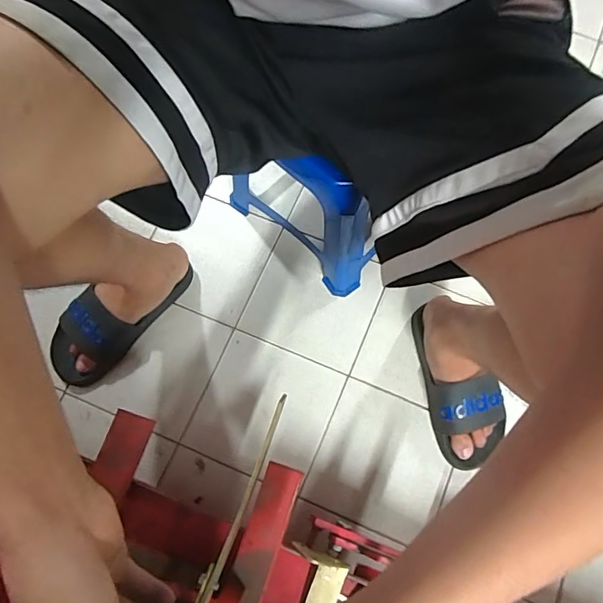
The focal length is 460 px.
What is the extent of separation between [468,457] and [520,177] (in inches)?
18.94

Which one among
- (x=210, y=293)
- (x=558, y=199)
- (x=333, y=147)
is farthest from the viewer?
(x=210, y=293)

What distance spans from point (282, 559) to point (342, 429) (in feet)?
0.819

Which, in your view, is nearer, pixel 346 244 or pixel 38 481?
pixel 38 481

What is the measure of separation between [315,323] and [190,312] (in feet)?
0.675

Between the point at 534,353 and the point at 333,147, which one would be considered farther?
the point at 333,147

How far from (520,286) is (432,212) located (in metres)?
0.096

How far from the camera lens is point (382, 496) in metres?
0.653

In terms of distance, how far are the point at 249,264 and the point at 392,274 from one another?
1.239 ft

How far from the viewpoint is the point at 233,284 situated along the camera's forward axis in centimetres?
77.6

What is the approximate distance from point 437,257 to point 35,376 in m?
0.311

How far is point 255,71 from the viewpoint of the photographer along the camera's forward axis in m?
0.427

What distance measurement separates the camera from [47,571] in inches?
8.11

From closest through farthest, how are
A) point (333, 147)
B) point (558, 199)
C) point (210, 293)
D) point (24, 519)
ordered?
point (24, 519)
point (558, 199)
point (333, 147)
point (210, 293)

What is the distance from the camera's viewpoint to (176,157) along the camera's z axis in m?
0.403

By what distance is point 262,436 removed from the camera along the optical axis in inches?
27.09

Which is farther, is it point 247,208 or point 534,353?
point 247,208

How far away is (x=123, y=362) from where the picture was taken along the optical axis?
2.363ft

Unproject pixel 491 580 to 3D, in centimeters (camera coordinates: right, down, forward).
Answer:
(9.2, 13.6, 20.8)

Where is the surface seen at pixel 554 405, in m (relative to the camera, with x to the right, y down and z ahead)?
(0.133, 0.055, 0.233)

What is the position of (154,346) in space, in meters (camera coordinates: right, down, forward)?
(-0.237, 0.075, 0.738)

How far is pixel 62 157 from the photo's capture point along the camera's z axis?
1.068 feet

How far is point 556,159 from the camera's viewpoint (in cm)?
30.3
